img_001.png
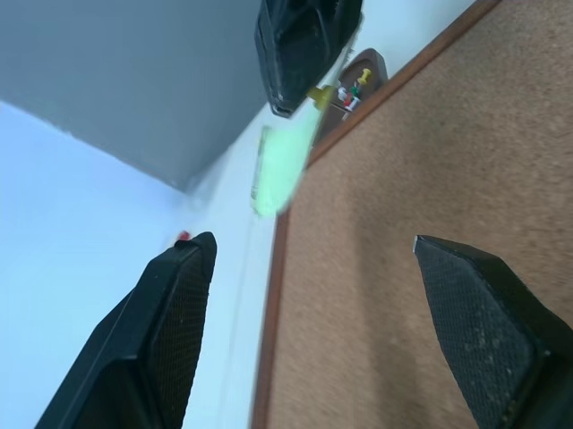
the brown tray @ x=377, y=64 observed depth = 288mm
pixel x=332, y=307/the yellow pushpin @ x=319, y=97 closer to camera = the yellow pushpin @ x=319, y=97
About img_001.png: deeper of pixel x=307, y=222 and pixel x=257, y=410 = pixel x=307, y=222
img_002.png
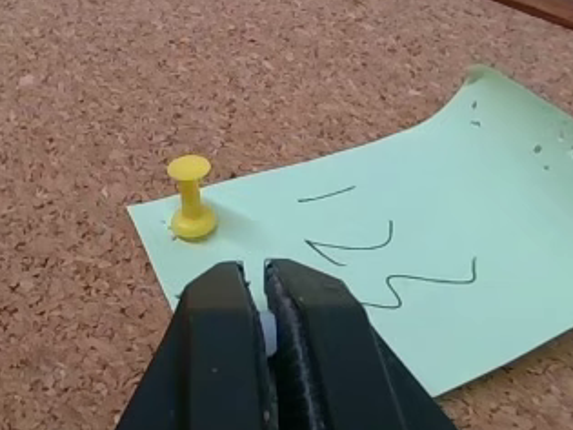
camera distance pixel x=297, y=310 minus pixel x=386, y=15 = -87mm
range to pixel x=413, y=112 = 145mm
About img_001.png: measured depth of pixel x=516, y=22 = 180mm
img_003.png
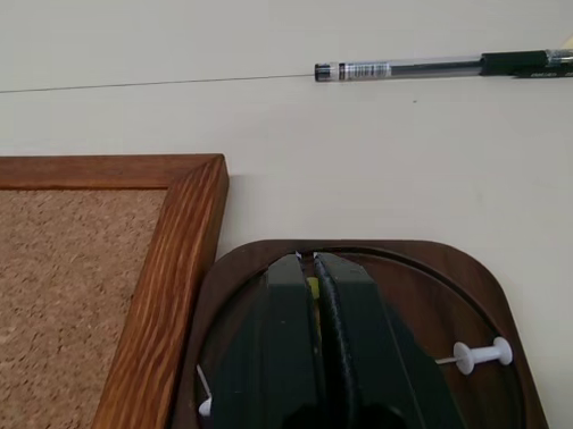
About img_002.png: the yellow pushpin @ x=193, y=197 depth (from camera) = 112mm
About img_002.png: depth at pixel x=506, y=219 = 123mm
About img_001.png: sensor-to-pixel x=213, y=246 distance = 108mm
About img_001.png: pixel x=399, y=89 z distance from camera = 245mm
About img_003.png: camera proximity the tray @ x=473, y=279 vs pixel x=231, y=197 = the tray @ x=473, y=279
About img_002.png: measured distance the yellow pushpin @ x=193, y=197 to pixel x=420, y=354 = 41mm
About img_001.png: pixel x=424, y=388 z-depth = 134mm
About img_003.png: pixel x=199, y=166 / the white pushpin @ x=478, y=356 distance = 111mm
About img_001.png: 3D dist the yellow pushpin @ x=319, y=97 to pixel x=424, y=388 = 114mm
